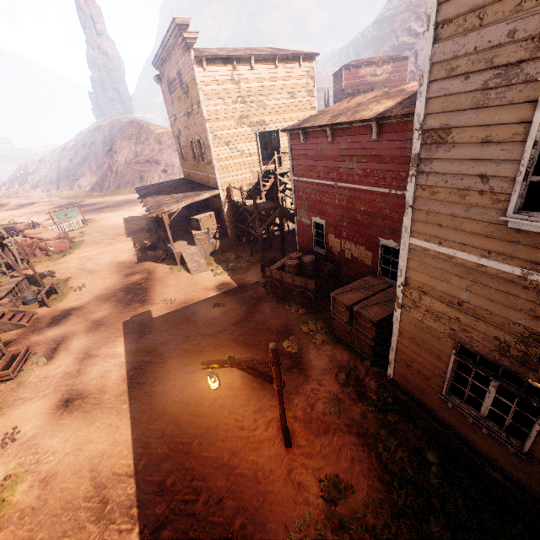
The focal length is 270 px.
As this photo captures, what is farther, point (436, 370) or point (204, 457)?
point (204, 457)

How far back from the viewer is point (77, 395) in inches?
367

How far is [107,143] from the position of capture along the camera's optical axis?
63.0 metres

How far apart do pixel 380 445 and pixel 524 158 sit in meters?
6.61

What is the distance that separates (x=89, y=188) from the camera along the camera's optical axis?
194 ft

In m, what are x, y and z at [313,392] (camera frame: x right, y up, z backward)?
(1.32, -3.74, -8.22)

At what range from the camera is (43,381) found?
10.1 m

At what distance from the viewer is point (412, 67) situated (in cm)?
5934

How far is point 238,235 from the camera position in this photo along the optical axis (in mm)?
18953

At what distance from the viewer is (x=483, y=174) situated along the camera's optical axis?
3.81 m

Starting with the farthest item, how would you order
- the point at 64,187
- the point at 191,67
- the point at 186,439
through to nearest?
the point at 64,187 → the point at 191,67 → the point at 186,439

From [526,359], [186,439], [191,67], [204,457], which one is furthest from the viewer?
[191,67]

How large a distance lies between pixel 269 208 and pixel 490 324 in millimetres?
12378

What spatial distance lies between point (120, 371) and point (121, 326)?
3.10m

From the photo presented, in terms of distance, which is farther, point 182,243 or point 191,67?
point 182,243

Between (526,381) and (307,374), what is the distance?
18.6ft

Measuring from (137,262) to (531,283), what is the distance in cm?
2035

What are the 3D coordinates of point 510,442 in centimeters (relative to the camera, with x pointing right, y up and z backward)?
(418, -301, -470)

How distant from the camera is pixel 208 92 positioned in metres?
15.3

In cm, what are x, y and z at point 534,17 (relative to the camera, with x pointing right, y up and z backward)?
(287, 275, -293)

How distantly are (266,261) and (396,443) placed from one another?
346 inches

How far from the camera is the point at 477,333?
15.2 ft

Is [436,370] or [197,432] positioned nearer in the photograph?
[436,370]
